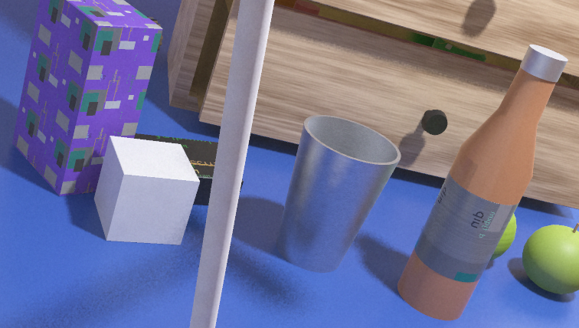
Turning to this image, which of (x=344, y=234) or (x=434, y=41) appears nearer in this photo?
(x=344, y=234)

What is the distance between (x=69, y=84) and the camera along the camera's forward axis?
603mm

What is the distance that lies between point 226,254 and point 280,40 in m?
0.472

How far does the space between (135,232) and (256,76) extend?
342 mm

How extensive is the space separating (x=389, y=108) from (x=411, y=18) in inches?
4.34

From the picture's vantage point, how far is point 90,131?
0.614 metres

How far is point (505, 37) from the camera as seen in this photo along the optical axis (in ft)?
2.585

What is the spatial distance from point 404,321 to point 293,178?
14.6 centimetres

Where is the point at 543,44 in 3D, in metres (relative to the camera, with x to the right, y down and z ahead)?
(0.260, -0.123, 0.798)

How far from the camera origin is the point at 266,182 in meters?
0.772

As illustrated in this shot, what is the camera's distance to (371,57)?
2.632 feet

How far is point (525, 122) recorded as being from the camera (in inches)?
23.16

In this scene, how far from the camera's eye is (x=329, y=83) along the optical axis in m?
0.809

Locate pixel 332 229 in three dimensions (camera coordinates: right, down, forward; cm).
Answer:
(3.4, 5.3, 62.8)

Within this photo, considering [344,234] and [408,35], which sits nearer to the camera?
[344,234]

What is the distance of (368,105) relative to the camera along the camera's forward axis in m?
0.827

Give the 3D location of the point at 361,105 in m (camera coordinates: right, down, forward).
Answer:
(0.077, -0.062, 0.826)

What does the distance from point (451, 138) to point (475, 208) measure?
0.267m

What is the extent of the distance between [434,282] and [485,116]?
11.13 inches

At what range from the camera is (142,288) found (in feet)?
1.823
